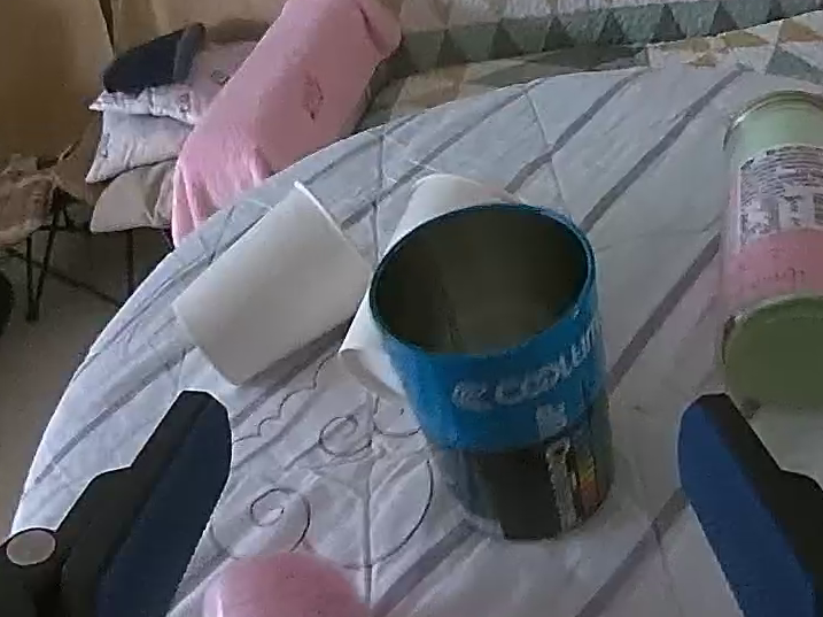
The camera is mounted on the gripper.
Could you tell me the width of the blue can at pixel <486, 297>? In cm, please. 5.9
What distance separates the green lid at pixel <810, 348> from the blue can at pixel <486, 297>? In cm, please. 11.9
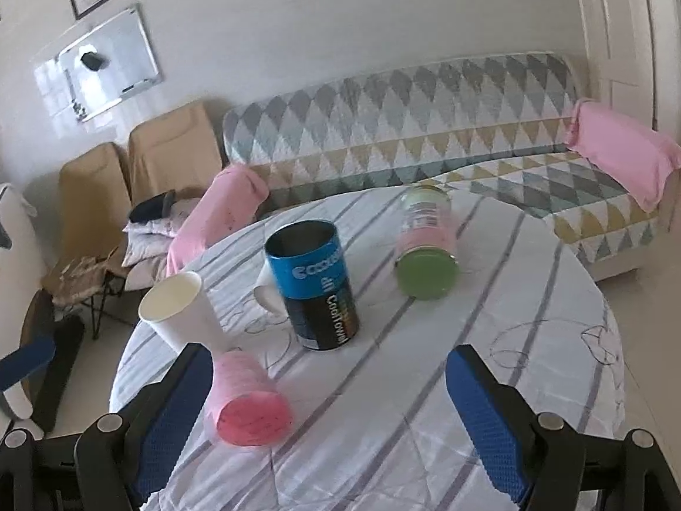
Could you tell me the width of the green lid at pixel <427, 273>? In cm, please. 6.1
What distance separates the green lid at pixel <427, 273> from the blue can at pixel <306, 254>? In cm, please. 12.8
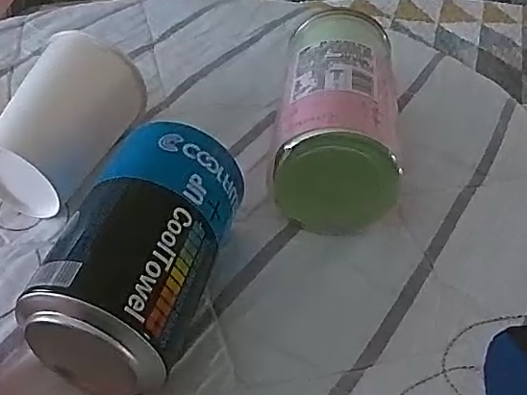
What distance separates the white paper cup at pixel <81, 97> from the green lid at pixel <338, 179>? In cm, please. 13.8
